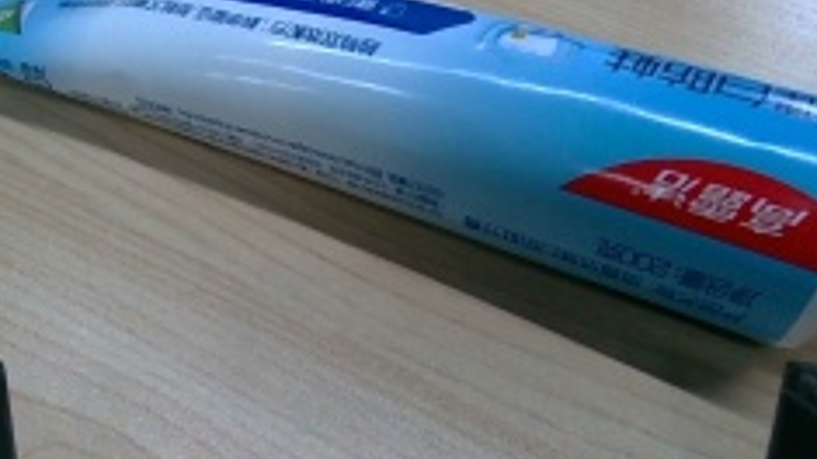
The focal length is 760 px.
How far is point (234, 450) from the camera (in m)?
0.124
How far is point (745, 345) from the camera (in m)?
0.129
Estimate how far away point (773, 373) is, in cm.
12.7
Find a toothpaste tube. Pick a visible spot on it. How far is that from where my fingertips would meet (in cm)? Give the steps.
Where the fingertips would meet: at (377, 398), depth ~ 11.2 cm
Toothpaste tube: at (700, 186), depth ~ 10.9 cm
Ahead = object depth - fingertip depth = 10.9 - 11.2 = -0.3 cm
Right of the fingertips ~ 4.7 cm
Down from the fingertips ~ -3.1 cm
Distance = sqrt(ahead**2 + right**2 + down**2) = sqrt((-0.3)**2 + 4.7**2 + (-3.1)**2) = 5.6 cm
